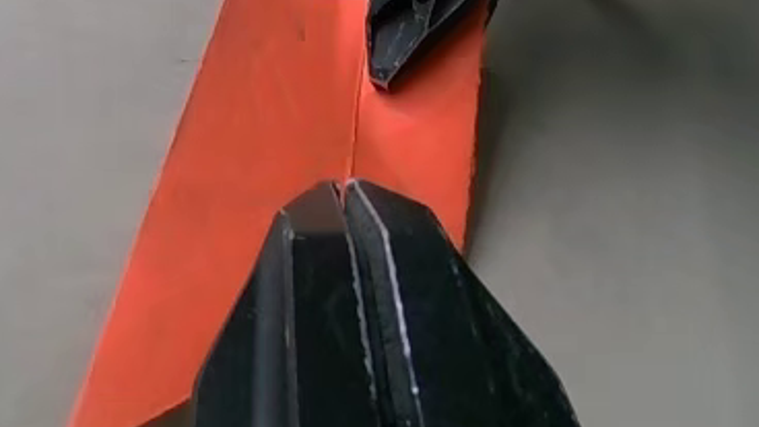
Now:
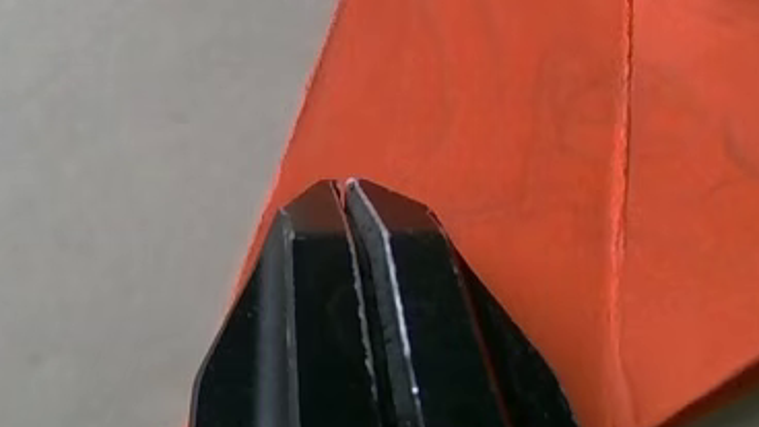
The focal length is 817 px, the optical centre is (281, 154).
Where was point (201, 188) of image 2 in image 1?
[91, 195]
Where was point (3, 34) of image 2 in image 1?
out of view
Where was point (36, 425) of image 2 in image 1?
out of view
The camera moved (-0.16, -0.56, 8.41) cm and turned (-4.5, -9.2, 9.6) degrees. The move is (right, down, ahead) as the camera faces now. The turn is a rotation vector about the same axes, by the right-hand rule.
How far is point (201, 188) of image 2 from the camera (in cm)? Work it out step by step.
In image 1: (91, 195)
Lens distortion: small
Without the rotation = (91, 195) rotated by (4.5, 9.2, -9.6) degrees = (229, 150)
Parallax in y = 150 − 188 = -38 px
Pixels from centre = 150 − 154 = -4 px
Depth = (focal length × move down − pixels from centre × move ahead) ÷ parallax = (817 × (-0.56) − (-4) × 8.41) ÷ (-38) = (-457.52 − (-33.64)) ÷ (-38) = -423.88 ÷ (-38) = 11.2 cm
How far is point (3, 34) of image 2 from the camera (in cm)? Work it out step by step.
In image 1: out of view, so can't triangulate
Estimated depth ≈ 12.7 cm
